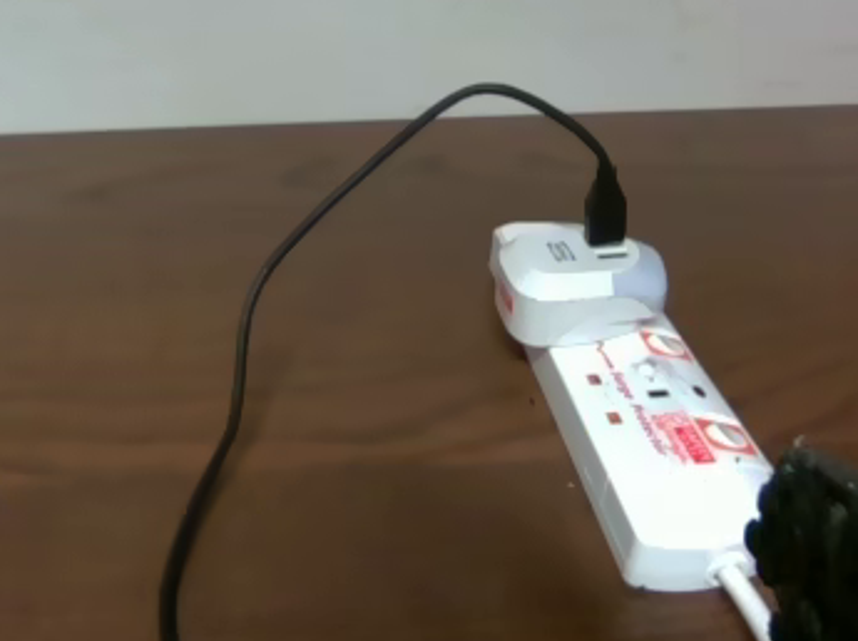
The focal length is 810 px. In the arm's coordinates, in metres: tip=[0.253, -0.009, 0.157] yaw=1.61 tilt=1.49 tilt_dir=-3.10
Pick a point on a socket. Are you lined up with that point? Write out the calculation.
Socket: pixel (657, 455)
Spot straight below the gripper: below the image
Error right in the image ~ 0.108 m
Error up in the image ~ 0.150 m
Image right, in the arm's axes = (cos(yaw), sin(yaw)) = (cos(1.61), sin(1.61)) = (-0.039, 0.999)
Image up, in the arm's axes = (-sin(yaw), cos(yaw)) = (-0.999, -0.039)
Move = error right * image right + error up * image up = 0.108 * (-0.039, 0.999) + 0.150 * (-0.999, -0.039) = (-0.154, 0.102) m
Goal = tip + move = (0.253, -0.009) + (-0.154, 0.102) = (0.099, 0.093) m
Length of the move = sqrt((-0.154)**2 + 0.102**2) = 0.185 m
Lined up (within 0.02 m)? 0.185 >= 0.02, so no
